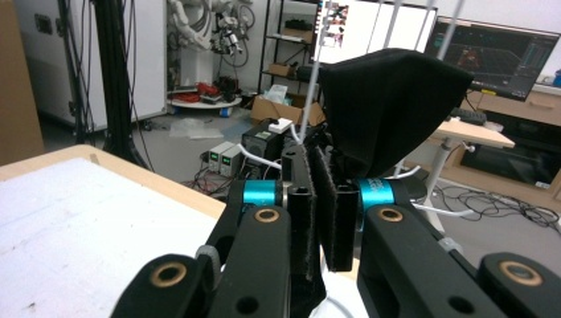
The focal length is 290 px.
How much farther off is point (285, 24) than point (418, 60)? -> ~3.15 meters
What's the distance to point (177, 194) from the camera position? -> ~0.59 meters
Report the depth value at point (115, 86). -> ~1.30 meters
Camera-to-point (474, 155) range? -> ~2.40 meters
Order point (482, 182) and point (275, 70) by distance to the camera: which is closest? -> Point (482, 182)
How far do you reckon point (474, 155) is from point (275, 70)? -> ~2.11 meters
